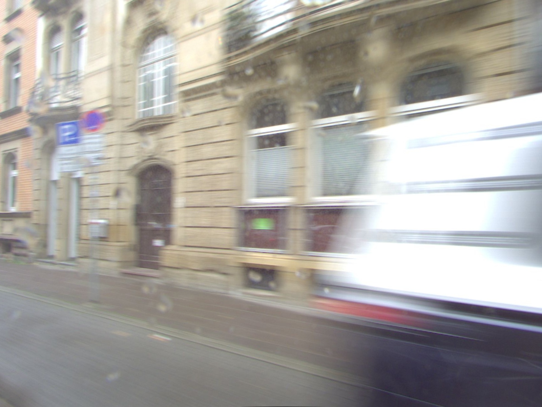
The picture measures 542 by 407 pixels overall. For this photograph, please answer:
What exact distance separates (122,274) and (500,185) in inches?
329

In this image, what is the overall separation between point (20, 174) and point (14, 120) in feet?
6.49

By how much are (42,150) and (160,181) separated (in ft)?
17.2

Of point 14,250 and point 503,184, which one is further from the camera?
point 14,250

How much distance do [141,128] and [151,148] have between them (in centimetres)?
64

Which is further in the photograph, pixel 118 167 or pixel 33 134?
pixel 33 134

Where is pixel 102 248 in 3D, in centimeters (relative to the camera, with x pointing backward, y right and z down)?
(-850, -426, 109)

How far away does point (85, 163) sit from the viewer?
19.7 feet

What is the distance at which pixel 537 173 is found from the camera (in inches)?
45.7

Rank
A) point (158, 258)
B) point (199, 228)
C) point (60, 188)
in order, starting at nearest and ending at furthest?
point (199, 228) < point (158, 258) < point (60, 188)

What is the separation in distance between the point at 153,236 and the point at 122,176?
1703mm

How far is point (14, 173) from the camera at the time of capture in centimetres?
1249

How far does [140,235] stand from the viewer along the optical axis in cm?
853

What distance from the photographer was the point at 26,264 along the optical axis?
10.0m

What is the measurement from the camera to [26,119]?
1153 centimetres

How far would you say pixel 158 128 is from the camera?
26.3 ft

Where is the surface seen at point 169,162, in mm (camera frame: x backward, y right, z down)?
(-7819, -2369, -915)

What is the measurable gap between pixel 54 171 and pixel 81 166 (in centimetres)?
570

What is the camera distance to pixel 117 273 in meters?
8.15

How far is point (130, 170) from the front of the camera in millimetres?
8522

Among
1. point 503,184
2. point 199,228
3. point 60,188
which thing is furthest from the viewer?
point 60,188

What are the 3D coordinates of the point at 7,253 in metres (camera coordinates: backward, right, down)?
(-11.87, -9.22, 1.70)

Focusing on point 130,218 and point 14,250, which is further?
point 14,250
